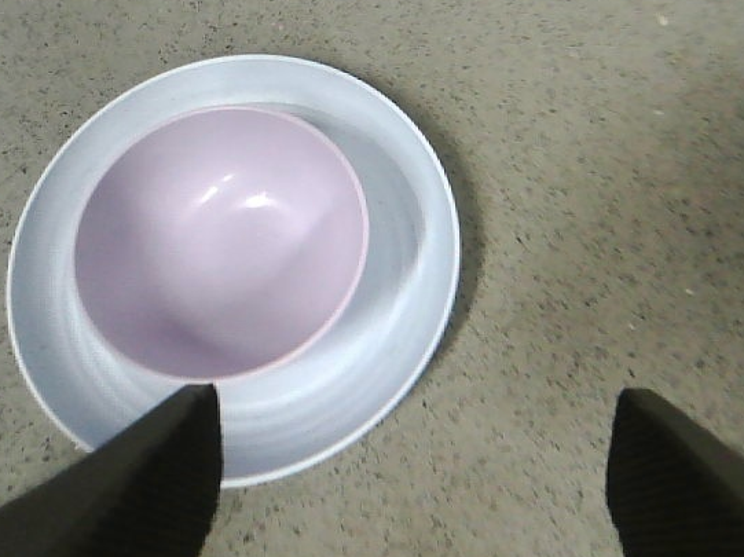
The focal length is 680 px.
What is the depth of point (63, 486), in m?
0.082
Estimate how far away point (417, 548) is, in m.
0.311
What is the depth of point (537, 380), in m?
0.331
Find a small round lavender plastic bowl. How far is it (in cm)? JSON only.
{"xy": [222, 245], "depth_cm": 34.7}
